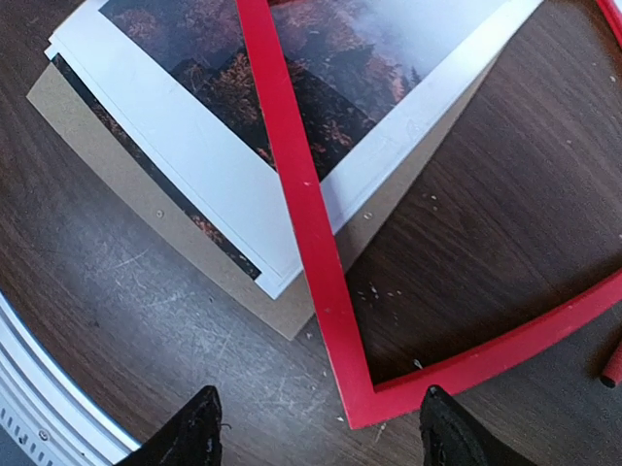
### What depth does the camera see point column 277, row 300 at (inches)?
It's roughly 7.7 in from the lens.

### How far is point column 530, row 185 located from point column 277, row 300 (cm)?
20.2 cm

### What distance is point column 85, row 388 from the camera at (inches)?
Point column 85, row 388 sits about 7.4 in away.

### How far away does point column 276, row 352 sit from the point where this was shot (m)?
0.199 m, roughly.

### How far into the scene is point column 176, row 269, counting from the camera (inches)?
Roughly 7.8 in from the viewpoint.

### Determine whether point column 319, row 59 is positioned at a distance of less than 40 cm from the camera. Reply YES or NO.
YES

